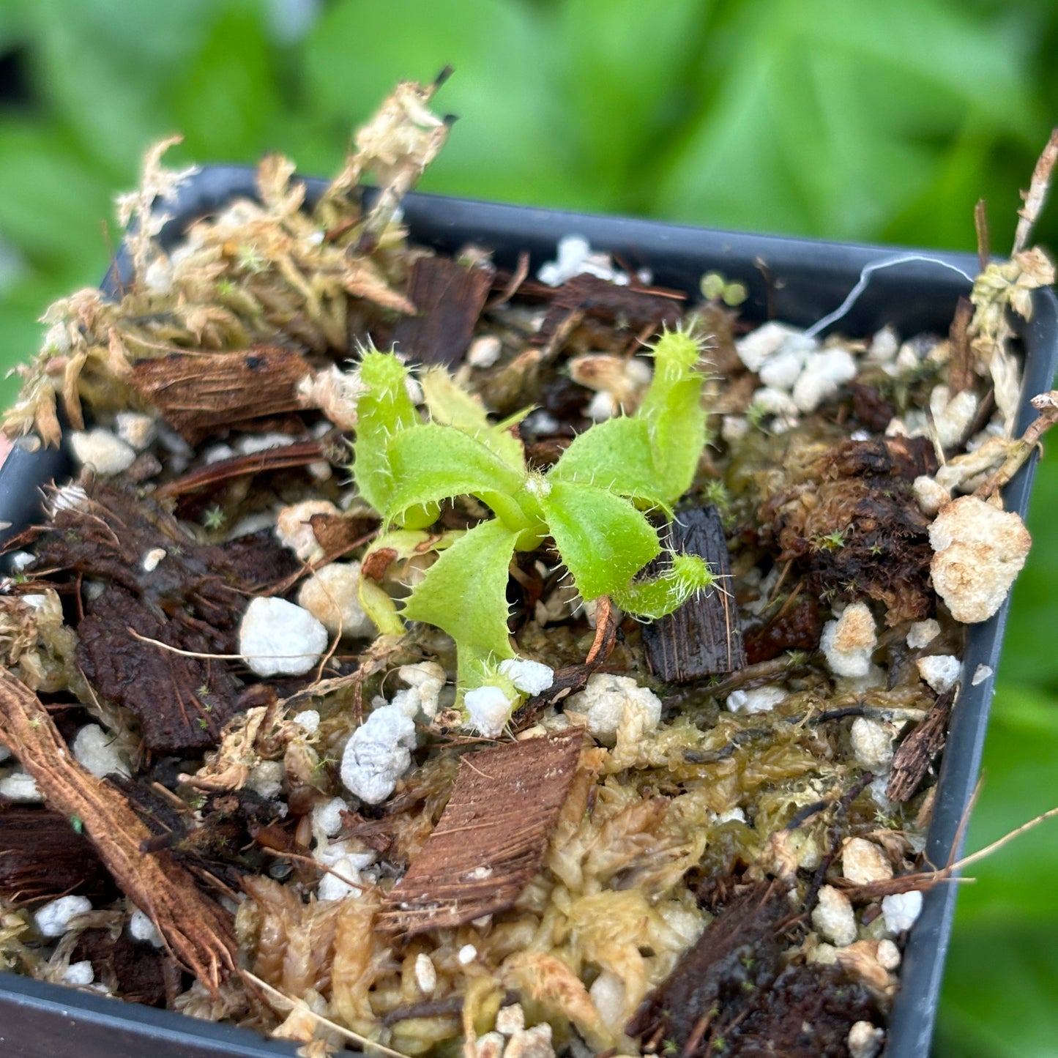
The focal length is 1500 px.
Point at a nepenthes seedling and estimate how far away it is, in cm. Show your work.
Position in the image: (527, 501)
Edge pixels: (384, 523), (692, 476)
Span in the image = √((692 - 384)² + (523 - 476)²) = 312 px
Real span ≈ 2.1 cm
Depth = focal length × real span / span in the image = 1500 × 2.1 / 312 = 10.1 cm
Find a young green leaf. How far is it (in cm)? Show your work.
Position in the image: (675, 411)
Edge pixels: (673, 501), (675, 332)
Span in the image = √((675 - 673)² + (501 - 332)²) = 169 px
Real span ≈ 1.2 cm
Depth = focal length × real span / span in the image = 1500 × 1.2 / 169 = 10.7 cm
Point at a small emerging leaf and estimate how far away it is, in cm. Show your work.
Position in the image: (470, 597)
Edge pixels: (461, 687), (480, 523)
Span in the image = √((480 - 461)² + (687 - 523)²) = 165 px
Real span ≈ 1.1 cm
Depth = focal length × real span / span in the image = 1500 × 1.1 / 165 = 10.0 cm
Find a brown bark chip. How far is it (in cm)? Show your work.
Position in the image: (485, 834)
Edge pixels: (408, 933), (575, 728)
Span in the image = √((575 - 408)² + (933 - 728)²) = 264 px
Real span ≈ 1.7 cm
Depth = focal length × real span / span in the image = 1500 × 1.7 / 264 = 9.7 cm
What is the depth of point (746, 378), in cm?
11.8
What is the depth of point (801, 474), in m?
0.109
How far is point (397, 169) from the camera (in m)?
0.120
